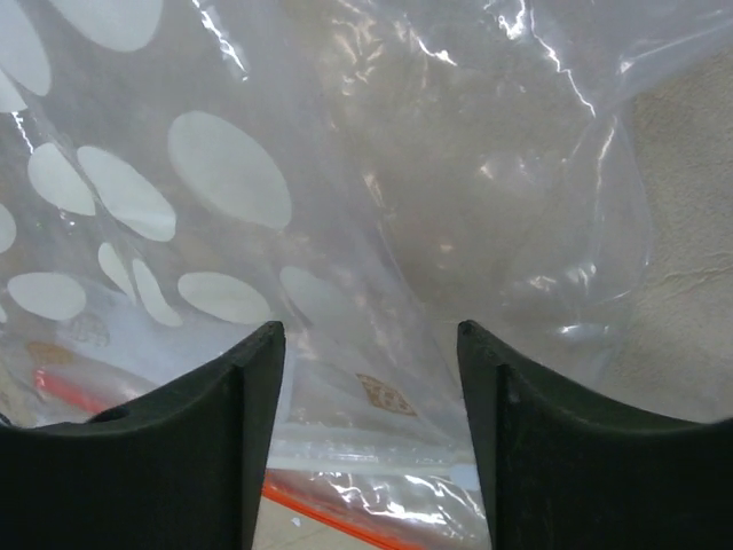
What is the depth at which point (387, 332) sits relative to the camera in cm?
18.5

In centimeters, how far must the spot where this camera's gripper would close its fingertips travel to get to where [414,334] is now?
3.7

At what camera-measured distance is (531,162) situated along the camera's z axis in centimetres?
15.1

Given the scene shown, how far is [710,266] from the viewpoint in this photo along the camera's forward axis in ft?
0.48

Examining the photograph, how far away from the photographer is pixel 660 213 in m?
0.15

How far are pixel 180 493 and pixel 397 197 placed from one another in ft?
0.40

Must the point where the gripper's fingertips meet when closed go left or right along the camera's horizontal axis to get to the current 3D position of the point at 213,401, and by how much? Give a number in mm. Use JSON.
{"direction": "left", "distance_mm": 29}

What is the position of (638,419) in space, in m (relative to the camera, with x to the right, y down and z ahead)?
(0.041, 0.021, 0.069)

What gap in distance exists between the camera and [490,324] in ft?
0.57

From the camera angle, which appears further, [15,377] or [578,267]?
[15,377]

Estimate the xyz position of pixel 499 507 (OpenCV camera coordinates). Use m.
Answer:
(0.029, 0.052, 0.103)

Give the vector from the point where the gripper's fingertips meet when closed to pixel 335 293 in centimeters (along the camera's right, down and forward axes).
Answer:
(-1.5, -1.1, 3.4)

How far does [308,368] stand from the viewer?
0.20 metres

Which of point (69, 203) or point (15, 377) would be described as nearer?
point (69, 203)

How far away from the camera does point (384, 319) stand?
18.3 cm

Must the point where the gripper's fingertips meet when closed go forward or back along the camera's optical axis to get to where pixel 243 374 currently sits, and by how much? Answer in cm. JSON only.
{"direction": "back", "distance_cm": 4.8}

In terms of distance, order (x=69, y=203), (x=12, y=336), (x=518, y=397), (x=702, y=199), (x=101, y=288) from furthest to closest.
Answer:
(x=12, y=336), (x=101, y=288), (x=69, y=203), (x=702, y=199), (x=518, y=397)

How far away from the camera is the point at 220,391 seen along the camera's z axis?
0.09 meters

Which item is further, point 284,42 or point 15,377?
point 15,377

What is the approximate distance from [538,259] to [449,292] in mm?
35

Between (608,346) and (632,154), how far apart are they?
2.68 inches

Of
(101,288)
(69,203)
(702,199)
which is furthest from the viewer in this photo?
(101,288)

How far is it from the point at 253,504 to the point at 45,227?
14.4 centimetres

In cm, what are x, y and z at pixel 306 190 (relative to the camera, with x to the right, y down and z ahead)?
(-2.6, -3.5, 17.5)

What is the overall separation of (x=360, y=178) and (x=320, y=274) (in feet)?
0.14

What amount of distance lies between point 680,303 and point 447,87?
10.9 cm

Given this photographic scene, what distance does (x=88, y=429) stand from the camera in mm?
61
